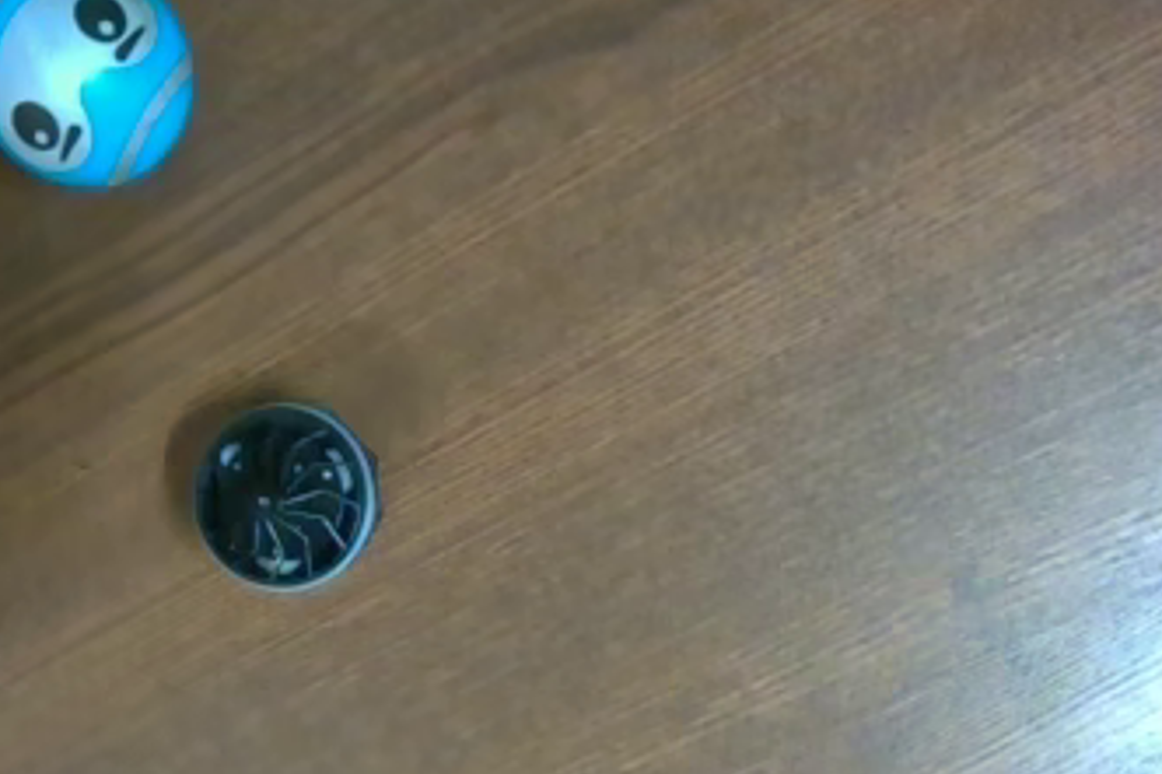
Does the black disc measure more than 10 cm in width? Answer in JSON.
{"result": false}
Image question: is the black disc up or down from the blue ball? Answer in JSON.
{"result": "down"}
Across the image, toward the black disc, which way does the blue ball need to go? Left or right? Answer in JSON.
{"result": "right"}
